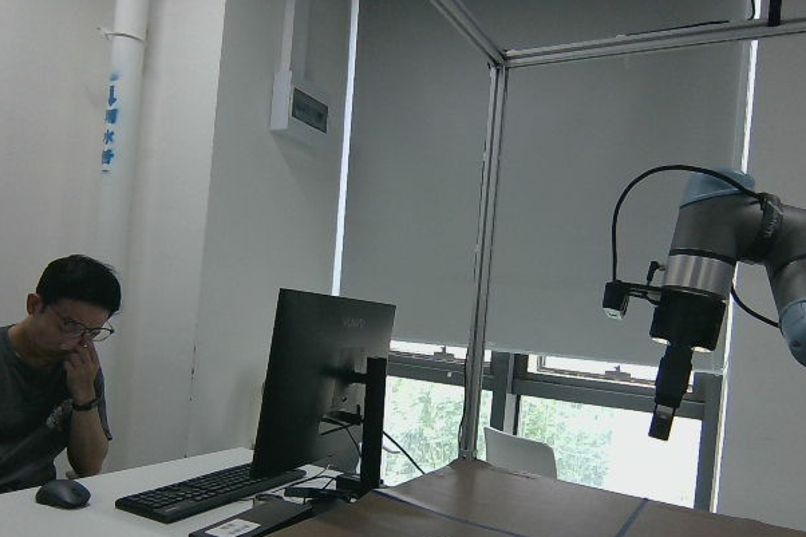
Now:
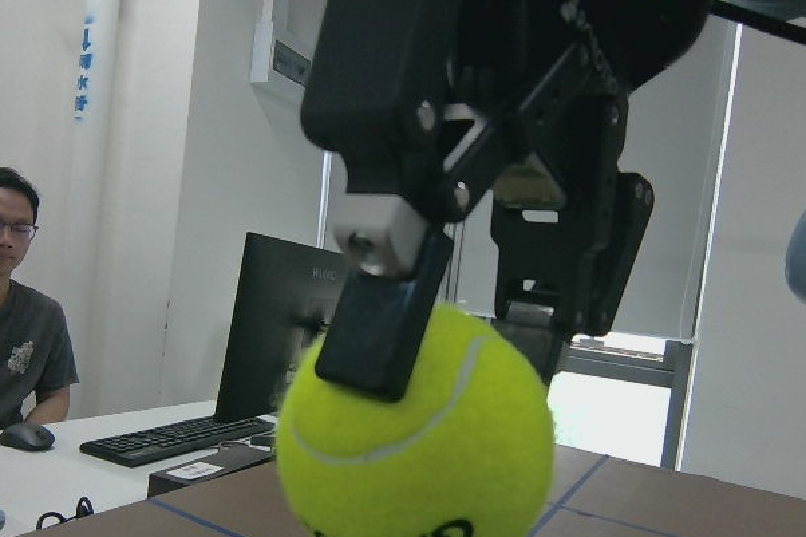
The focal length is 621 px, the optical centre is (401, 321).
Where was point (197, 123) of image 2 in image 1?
[220, 172]
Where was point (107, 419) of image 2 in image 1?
[140, 472]
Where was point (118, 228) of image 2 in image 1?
[144, 276]
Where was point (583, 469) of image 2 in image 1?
[623, 515]
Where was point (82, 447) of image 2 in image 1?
[118, 503]
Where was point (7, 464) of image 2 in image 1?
[45, 523]
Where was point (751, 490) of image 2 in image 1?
[799, 534]
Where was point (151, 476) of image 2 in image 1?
[191, 535]
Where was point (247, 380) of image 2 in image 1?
[281, 434]
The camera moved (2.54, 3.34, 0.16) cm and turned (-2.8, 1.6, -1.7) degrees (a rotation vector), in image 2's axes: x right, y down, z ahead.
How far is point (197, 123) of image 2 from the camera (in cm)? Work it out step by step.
Same point in image 1: (220, 172)
Lens distortion: small
Without the rotation = (220, 172) rotated by (2.8, -1.6, 1.7) degrees = (204, 132)
Shift in y = 132 − 123 = 9 px, too small to triangulate
Depth by eye ≈ 230.1 cm
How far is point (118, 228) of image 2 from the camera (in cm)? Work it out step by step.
Same point in image 1: (144, 276)
Lens distortion: small
Without the rotation = (144, 276) rotated by (2.8, -1.6, 1.7) degrees = (124, 237)
Shift in y = 237 − 228 = 9 px, too small to triangulate
Depth by eye ≈ 238.1 cm
